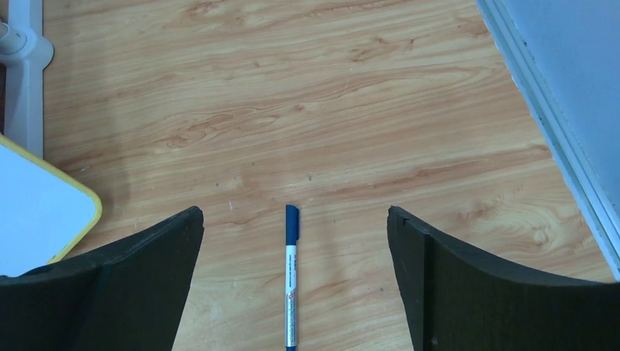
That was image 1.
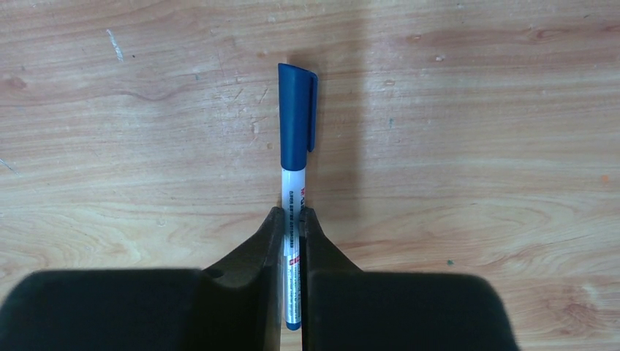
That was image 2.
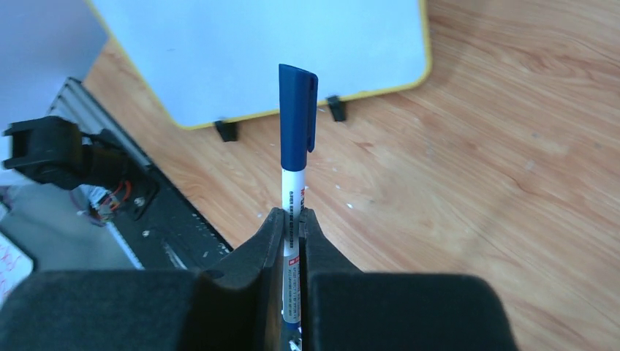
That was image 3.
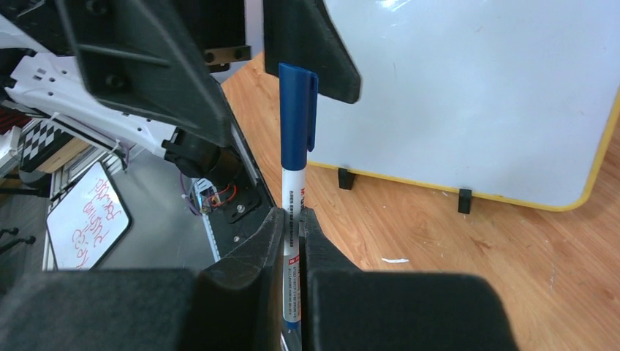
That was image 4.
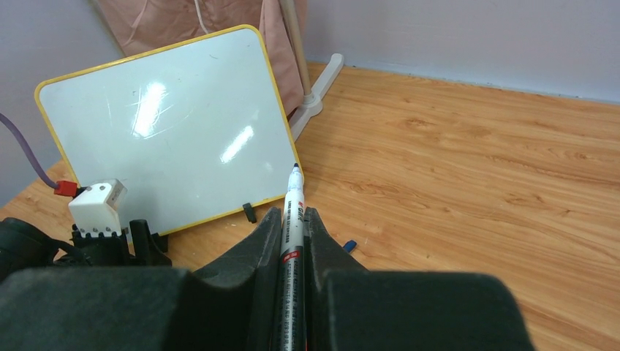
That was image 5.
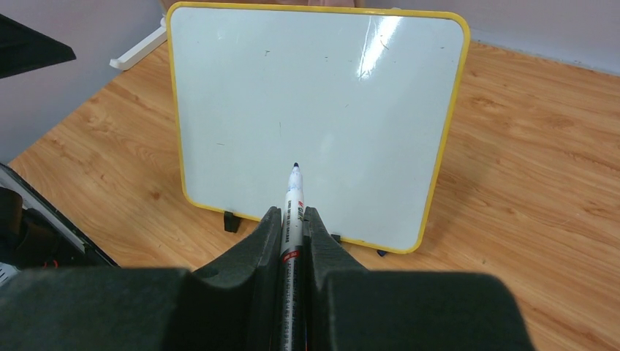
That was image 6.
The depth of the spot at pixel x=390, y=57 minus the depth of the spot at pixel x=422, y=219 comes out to -5.5 centimeters.
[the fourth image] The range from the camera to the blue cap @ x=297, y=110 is 11.7 centimeters.
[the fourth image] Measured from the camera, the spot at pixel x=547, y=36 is 25.8 centimeters away.
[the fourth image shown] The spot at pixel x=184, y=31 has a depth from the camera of 11.1 centimeters.
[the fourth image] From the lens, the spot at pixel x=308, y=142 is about 12.8 centimeters away.
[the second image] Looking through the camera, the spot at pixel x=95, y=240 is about 16.8 centimeters away.
